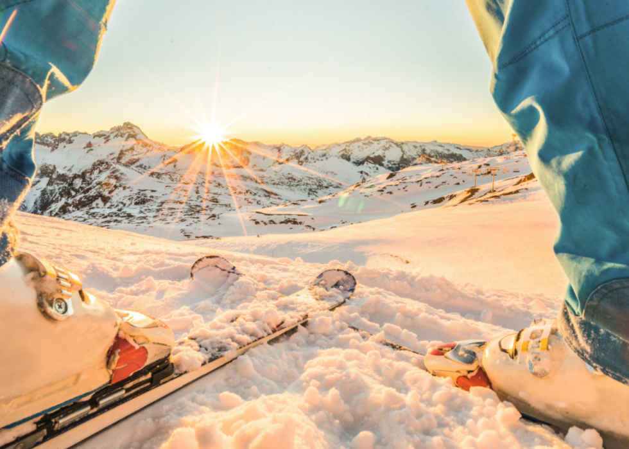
Seen from the camera, the ski tip at (x=213, y=264) lies at a depth of 0.78 m.
